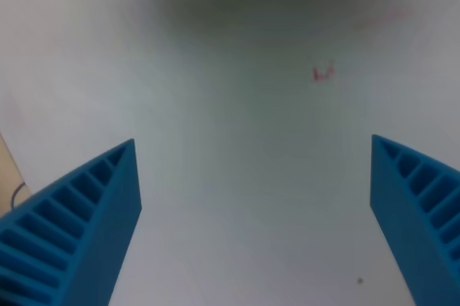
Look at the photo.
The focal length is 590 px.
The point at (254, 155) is 0.0 centimetres above the table.
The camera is 31.5 centimetres above the table.
